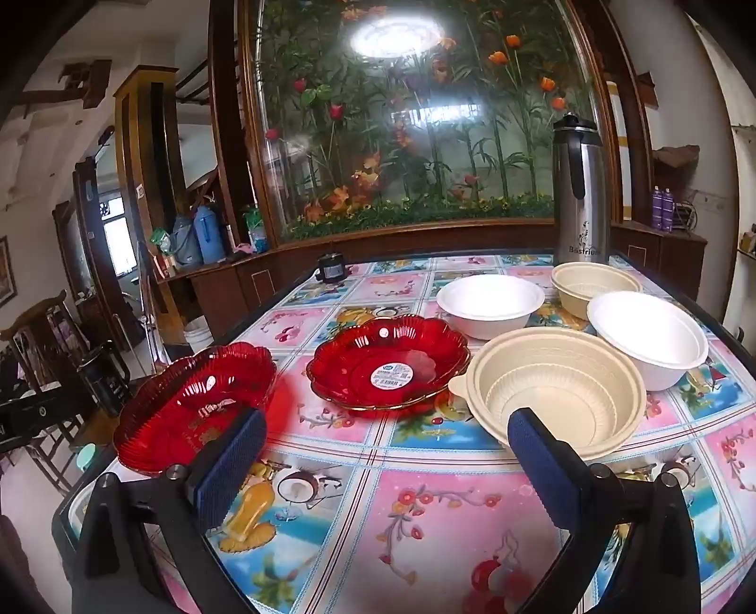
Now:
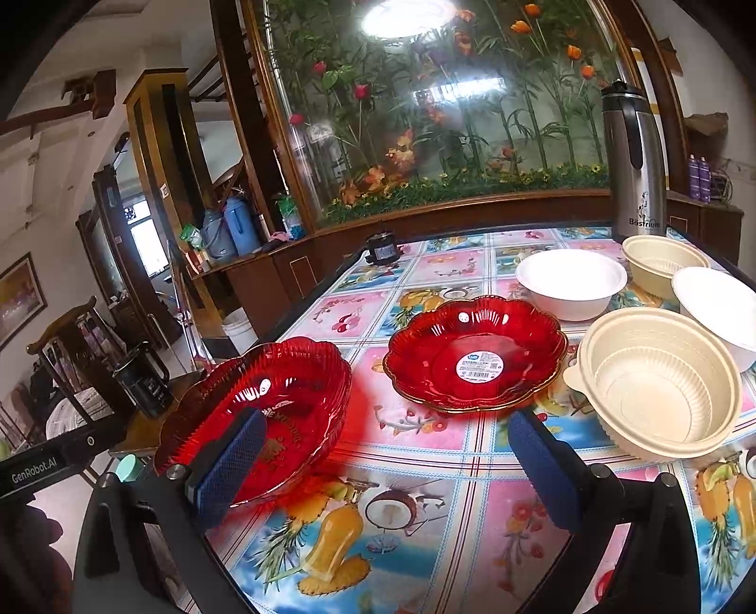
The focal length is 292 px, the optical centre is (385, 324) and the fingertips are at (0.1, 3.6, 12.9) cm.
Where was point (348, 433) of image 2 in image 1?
[273, 425]
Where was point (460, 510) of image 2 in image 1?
[353, 491]
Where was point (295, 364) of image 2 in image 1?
[236, 366]
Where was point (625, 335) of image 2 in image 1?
[529, 352]
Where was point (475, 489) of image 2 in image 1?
[368, 475]
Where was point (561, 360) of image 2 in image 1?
[459, 372]
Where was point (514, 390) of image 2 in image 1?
[417, 397]
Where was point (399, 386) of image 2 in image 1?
[317, 388]
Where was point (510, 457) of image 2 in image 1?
[403, 451]
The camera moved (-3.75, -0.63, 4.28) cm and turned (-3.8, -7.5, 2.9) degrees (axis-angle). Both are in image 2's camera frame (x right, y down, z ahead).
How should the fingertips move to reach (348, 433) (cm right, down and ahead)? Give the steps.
In image 1: (273, 425)
Lens distortion: too large to triangulate
Estimated depth ~ 22.6 cm
Right of the camera ~ -3.1 cm
Down from the camera ~ 8.9 cm
From the fingertips = (right, down, depth) - fingertips = (-3.1, 8.9, 22.6) - (0.1, 3.6, 12.9) = (-3.2, 5.3, 9.7) cm
Is that point where the fingertips would close? no
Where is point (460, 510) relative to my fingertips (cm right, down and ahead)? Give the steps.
In image 1: (353, 491)
Lens distortion: too large to triangulate
Estimated depth ~ 14.5 cm
Right of the camera ~ 4.5 cm
Down from the camera ~ 11.2 cm
From the fingertips = (right, down, depth) - fingertips = (4.5, 11.2, 14.5) - (0.1, 3.6, 12.9) = (4.4, 7.6, 1.6) cm
Is that point where the fingertips would close? no
